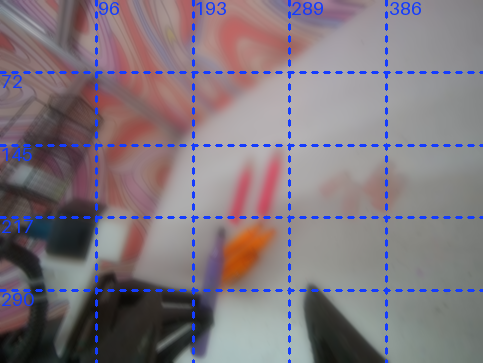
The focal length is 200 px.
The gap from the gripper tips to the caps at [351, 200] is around 214mm.
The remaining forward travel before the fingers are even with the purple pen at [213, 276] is 65mm.
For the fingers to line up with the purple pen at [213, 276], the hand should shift 12mm to the left.
